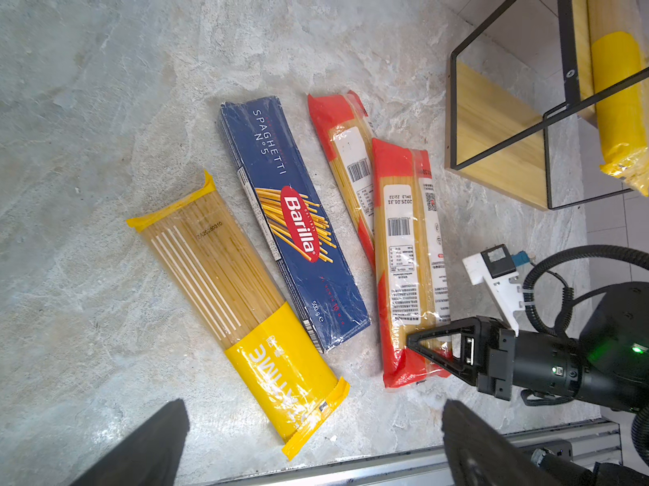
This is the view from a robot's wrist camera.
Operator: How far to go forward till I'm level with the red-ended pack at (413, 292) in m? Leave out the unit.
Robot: 0.224
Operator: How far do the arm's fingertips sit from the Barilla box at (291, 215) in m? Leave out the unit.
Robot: 0.223
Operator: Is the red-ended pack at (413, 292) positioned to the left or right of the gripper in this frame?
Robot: right
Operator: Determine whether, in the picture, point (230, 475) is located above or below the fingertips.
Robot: below
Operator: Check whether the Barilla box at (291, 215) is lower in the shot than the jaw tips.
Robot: no
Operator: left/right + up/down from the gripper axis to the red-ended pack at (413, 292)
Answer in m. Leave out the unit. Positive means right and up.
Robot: (0.121, -0.109)
